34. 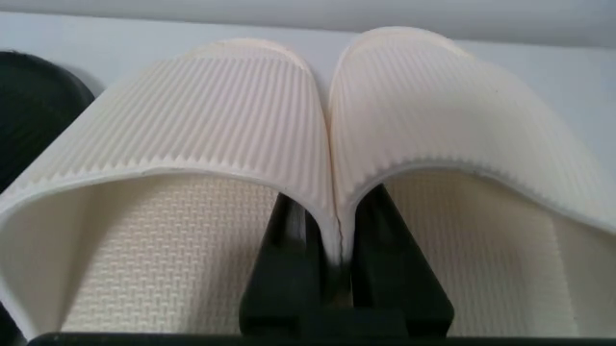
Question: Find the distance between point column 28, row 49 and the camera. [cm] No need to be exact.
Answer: 22 centimeters

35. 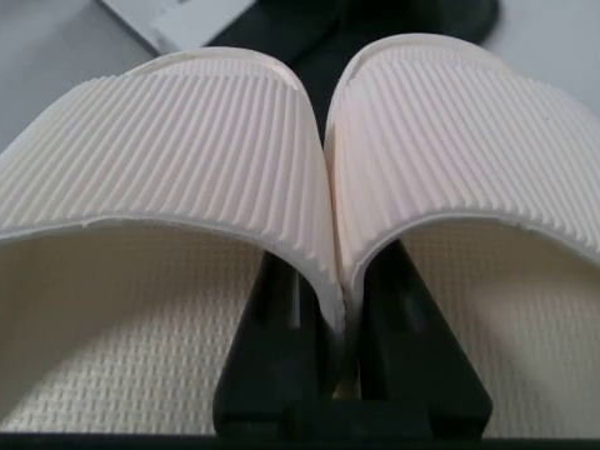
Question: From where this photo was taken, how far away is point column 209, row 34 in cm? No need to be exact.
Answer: 44 centimeters

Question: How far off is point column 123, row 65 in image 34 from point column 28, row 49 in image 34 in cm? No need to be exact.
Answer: 7 centimeters

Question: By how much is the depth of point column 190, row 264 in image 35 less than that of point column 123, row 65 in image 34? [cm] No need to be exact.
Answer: 9 centimeters

